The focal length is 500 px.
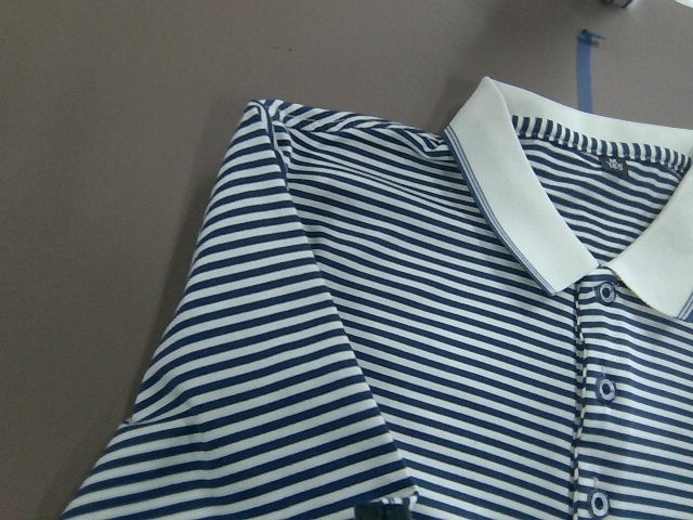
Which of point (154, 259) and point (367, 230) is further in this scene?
point (367, 230)

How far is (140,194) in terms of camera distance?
9.01 inches

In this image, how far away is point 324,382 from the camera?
0.19 meters

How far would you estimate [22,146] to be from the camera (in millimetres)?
224

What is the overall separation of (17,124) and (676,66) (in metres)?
0.39

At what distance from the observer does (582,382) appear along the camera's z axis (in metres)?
0.24

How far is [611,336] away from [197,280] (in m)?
0.20

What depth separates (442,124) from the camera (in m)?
0.28

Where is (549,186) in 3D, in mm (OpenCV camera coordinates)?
(112, -42, 279)

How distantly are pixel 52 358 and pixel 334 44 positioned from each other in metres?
0.21

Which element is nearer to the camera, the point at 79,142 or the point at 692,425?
the point at 79,142

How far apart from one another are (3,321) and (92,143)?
3.41 inches

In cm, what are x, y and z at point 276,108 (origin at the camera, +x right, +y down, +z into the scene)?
(-3.4, -7.5, 24.4)

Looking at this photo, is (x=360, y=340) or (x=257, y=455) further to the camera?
(x=360, y=340)

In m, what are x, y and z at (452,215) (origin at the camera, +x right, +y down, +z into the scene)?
(0.054, -0.025, 0.258)

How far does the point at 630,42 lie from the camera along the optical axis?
33.5 centimetres

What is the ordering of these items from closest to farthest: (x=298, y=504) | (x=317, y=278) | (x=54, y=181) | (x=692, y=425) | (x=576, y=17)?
(x=298, y=504) → (x=317, y=278) → (x=54, y=181) → (x=692, y=425) → (x=576, y=17)

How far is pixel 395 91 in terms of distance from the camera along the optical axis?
11.07 inches

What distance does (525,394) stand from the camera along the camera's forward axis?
23.7 cm

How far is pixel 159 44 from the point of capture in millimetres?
256

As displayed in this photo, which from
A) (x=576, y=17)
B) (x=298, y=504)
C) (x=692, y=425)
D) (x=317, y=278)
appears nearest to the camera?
(x=298, y=504)

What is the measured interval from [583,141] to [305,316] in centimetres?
19.8

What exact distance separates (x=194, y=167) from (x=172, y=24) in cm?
8.4
